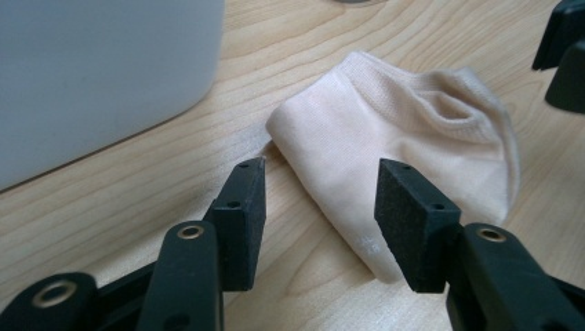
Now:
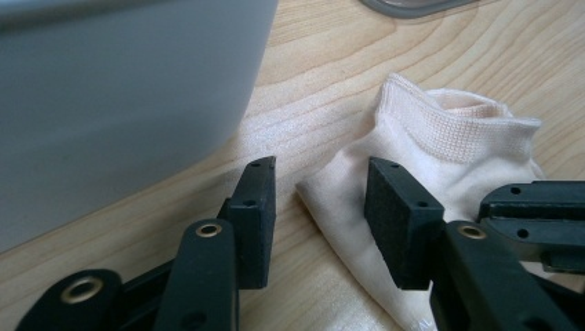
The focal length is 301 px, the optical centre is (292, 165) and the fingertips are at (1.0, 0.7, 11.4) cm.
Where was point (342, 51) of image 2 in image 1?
[298, 30]
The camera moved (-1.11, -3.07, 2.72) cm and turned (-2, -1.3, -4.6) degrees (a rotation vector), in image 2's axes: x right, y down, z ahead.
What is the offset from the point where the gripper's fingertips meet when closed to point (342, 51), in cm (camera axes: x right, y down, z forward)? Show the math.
Same point in image 1: (298, 30)
Lens distortion: small
Without the rotation = (298, 30) rotated by (2, 1.3, 4.6) degrees = (316, 18)
Parallax in y = 18 - 51 = -33 px
Pixels from centre = 18 - 165 = -147 px
Depth = (focal length * move down - pixels from centre * move ahead) / parallax = (301 * (-3.07) - (-147) * 2.72) / (-33) = (-924.07 - (-399.84)) / (-33) = -524.23 / (-33) = 15.9 cm
Right of the camera = (x - centre x) * depth / focal length = (342 - 292) * 15.9 / 301 = 2.6 cm
Down from the camera = (y - centre y) * depth / focal length = (51 - 165) * 15.9 / 301 = -6.0 cm
Offset = (right, down, depth) - fingertips = (2.6, -6.0, 15.9) - (1.0, 0.7, 11.4) = (1.6, -6.7, 4.5) cm
Would closing now pinch that exact spot? no
